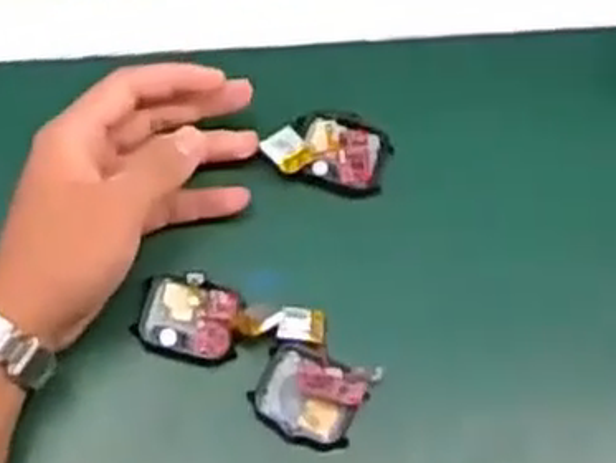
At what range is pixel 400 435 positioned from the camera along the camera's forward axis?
0.526 m

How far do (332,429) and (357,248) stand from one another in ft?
0.282

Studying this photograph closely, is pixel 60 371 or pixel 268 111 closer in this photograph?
pixel 60 371

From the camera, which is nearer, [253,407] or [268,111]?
[253,407]

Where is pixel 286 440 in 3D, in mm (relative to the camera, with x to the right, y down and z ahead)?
(-9, 91, 519)

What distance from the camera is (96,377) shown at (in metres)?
0.518

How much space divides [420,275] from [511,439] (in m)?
0.084

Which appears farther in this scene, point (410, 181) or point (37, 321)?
point (410, 181)

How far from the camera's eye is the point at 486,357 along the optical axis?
0.541 meters

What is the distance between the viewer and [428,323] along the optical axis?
21.49 inches

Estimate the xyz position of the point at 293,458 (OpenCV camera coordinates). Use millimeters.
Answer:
(-7, 99, 517)

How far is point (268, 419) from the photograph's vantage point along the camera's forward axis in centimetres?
52.0

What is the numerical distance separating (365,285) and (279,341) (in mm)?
51

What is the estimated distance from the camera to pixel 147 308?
0.529 metres

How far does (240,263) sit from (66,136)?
0.107 m

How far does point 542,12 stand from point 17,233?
11.90 inches

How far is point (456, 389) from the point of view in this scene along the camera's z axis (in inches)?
21.12

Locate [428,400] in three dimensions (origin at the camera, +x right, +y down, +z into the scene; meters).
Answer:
(0.055, 0.076, 0.534)

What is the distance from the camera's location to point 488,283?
54.9 cm

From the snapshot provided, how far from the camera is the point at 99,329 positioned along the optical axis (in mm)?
523

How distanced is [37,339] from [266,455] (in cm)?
11.4
